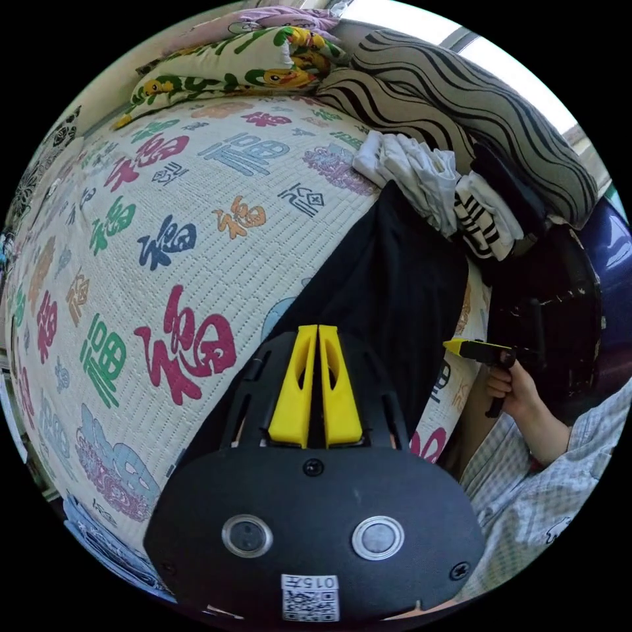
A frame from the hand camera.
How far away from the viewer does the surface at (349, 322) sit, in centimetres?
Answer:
~24.5 centimetres
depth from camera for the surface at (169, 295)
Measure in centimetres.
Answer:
~19.2 centimetres
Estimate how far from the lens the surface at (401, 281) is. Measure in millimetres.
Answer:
~283 millimetres
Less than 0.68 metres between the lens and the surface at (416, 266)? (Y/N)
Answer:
Y
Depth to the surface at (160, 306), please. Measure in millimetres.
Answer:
~186 millimetres
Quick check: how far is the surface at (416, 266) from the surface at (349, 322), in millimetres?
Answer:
~182 millimetres
